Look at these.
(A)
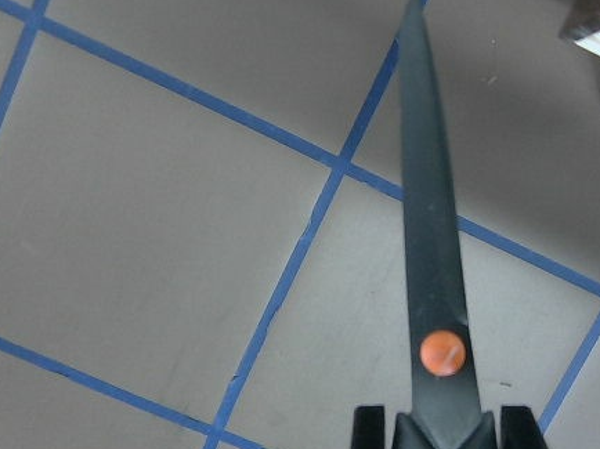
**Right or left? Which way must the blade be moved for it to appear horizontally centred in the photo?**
left

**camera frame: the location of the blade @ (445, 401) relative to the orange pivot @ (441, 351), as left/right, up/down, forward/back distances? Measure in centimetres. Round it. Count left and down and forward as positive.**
(+0, +1, +0)

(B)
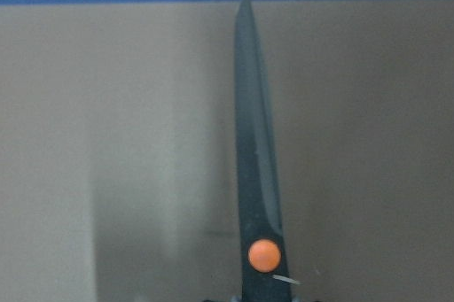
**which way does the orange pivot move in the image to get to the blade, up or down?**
down

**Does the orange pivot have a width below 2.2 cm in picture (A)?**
Yep

